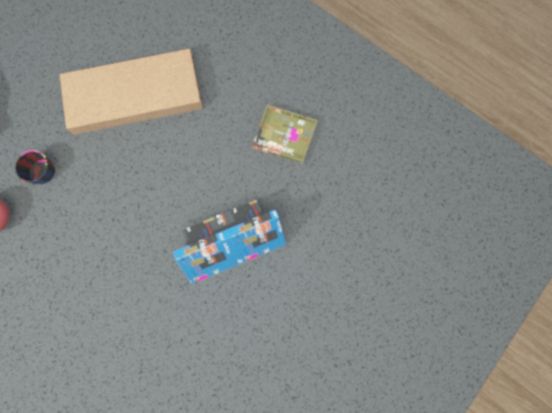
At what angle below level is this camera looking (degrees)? 80
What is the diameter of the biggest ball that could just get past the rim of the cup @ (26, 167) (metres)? 0.047
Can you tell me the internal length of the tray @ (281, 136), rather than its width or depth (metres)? 0.080
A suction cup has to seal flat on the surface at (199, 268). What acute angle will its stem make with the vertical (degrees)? 63
